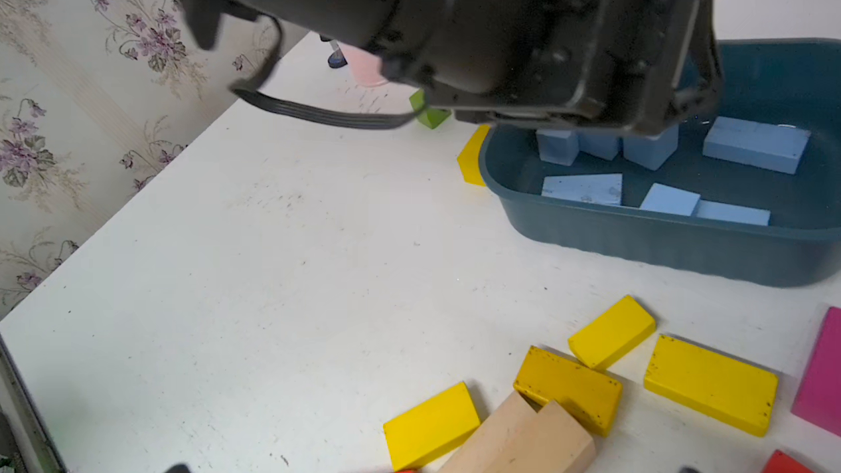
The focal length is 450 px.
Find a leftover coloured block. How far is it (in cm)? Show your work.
Location: (709, 384)
Opposite edges: (702, 413), (723, 354)
Apparent size = sqrt((723 - 702)**2 + (413 - 354)**2) = 63 px
True size ~ 3.4 cm
Distance from the camera = focal length * true size / apparent size = 450 * 3.4 / 63 = 24.3 cm
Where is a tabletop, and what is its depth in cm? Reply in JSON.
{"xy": [278, 291], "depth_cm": 42.4}
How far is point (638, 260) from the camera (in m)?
0.32
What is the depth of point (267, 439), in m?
0.34
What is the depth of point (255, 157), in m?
0.59
